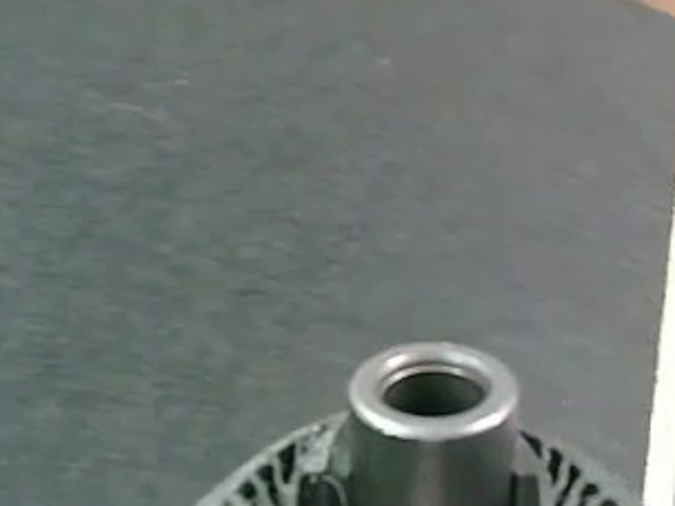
The camera's distance to point (x=469, y=61) is greater than its distance to point (x=67, y=367) by 105mm.
The estimated depth of point (x=547, y=289) from the camera is 275mm.
The distance from the camera to point (x=3, y=143) is 270mm.
Between point (x=547, y=289) and point (x=469, y=61), the distance is 98mm.
